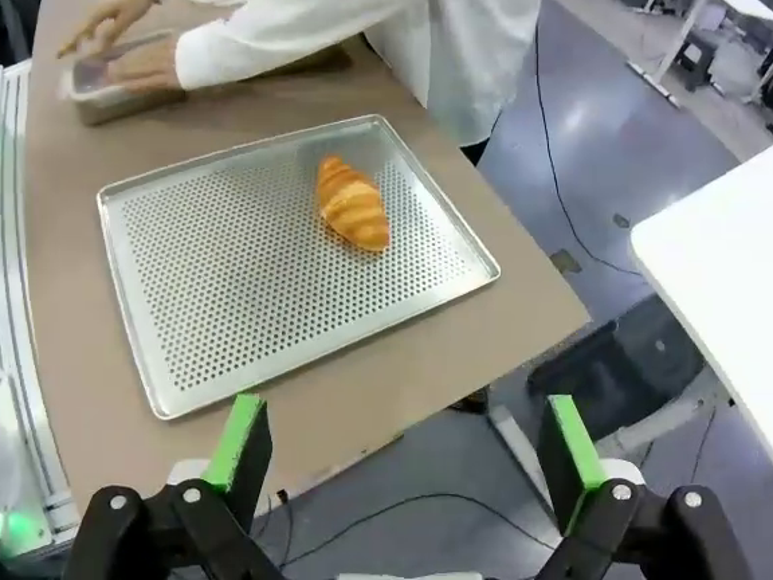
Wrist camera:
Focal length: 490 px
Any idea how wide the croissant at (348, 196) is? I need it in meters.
0.069

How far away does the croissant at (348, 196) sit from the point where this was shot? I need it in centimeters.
53.5

